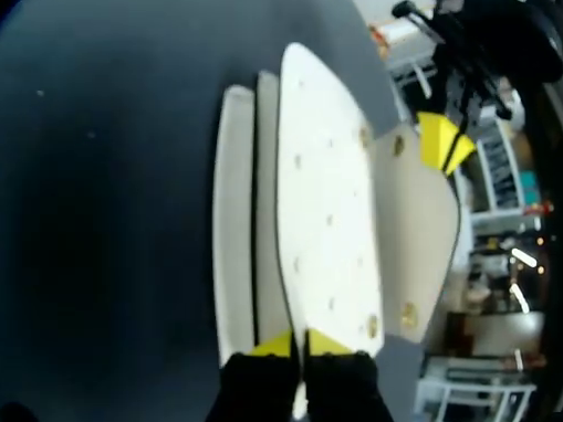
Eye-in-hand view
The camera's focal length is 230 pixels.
1. In this picture, how far from the camera is the surface at (493,157)? Use centimeters.
About 172.8 cm.
2. Measured from the camera, is the surface at (184,128) farther than the surface at (123,265)?
Yes.
3. What's the z-distance of the surface at (159,345) from the camera? Use centimeters.
About 9.8 cm.
4. Estimate depth: the surface at (216,334). Use centimeters.
About 12.0 cm.
5. What's the distance to the surface at (156,65) from the camera position? Use centimeters.
About 12.3 cm.
6. Can you tell how far the surface at (251,78) is from the camera? Use centimeters.
About 17.9 cm.
7. Estimate the distance that separates the surface at (159,345) and the surface at (123,265). Use centimeters.
About 4.6 cm.
